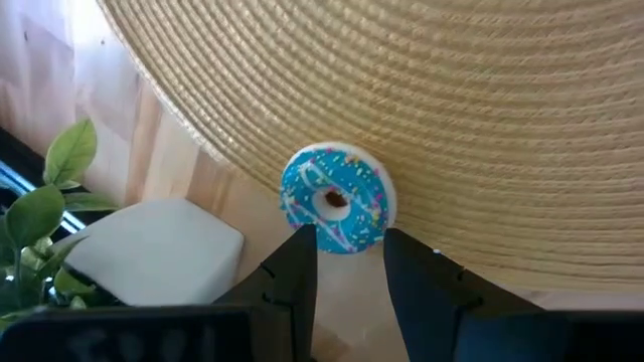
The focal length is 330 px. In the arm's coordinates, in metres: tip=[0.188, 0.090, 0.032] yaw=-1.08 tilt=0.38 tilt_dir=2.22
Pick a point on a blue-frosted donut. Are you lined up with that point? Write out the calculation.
Blue-frosted donut: pixel (334, 197)
Spot straight below the gripper: (366, 222)
Gap right in the image ≈ -0.015 m
Gap up in the image ≈ 0.006 m
Image right, in the arm's axes = (cos(yaw), sin(yaw)) = (cos(-1.08), sin(-1.08)) = (0.471, -0.882)
Image up, in the arm's axes = (-sin(yaw), cos(yaw)) = (0.882, 0.471)
Move = gap right × image right + gap up × image up = -0.015 × (0.471, -0.882) + 0.006 × (0.882, 0.471) = (-0.002, 0.016) m
Goal = tip + move = (0.188, 0.090) + (-0.002, 0.016) = (0.186, 0.106) m
Distance to move = √((-0.002)² + 0.016²) = 0.016 m
Lined up (within 0.02 m)? 0.016 < 0.02, so yes
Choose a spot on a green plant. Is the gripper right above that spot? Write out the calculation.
Green plant: pixel (38, 215)
Spot straight below the gripper: (366, 222)
Gap right in the image ≈ -0.116 m
Gap up in the image ≈ 0.002 m
Image right, in the arm's axes = (cos(yaw), sin(yaw)) = (cos(-1.08), sin(-1.08)) = (0.471, -0.882)
Image up, in the arm's axes = (-sin(yaw), cos(yaw)) = (0.882, 0.471)
Move = gap right × image right + gap up × image up = -0.116 × (0.471, -0.882) + 0.002 × (0.882, 0.471) = (-0.053, 0.103) m
Goal = tip + move = (0.188, 0.090) + (-0.053, 0.103) = (0.135, 0.193) m
Distance to move = √((-0.053)² + 0.103²) = 0.116 m
Lined up (within 0.02 m)? 0.116 ≥ 0.02, so no
